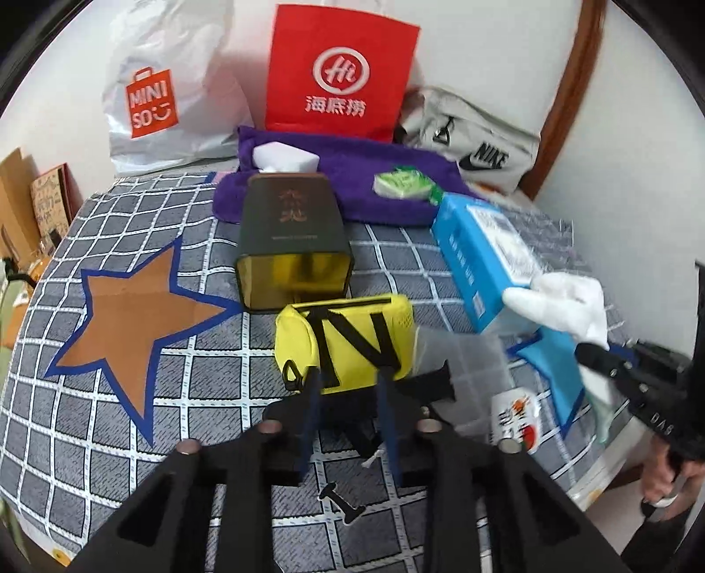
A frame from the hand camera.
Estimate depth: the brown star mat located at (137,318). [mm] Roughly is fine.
Somewhere near 174mm.

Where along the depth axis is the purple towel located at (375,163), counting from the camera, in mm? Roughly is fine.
It's about 406mm away.

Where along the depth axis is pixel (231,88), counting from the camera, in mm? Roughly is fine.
Roughly 273mm.

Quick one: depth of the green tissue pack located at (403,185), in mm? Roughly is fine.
It's 324mm away.

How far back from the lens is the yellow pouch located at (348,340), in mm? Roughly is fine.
That's 189mm.

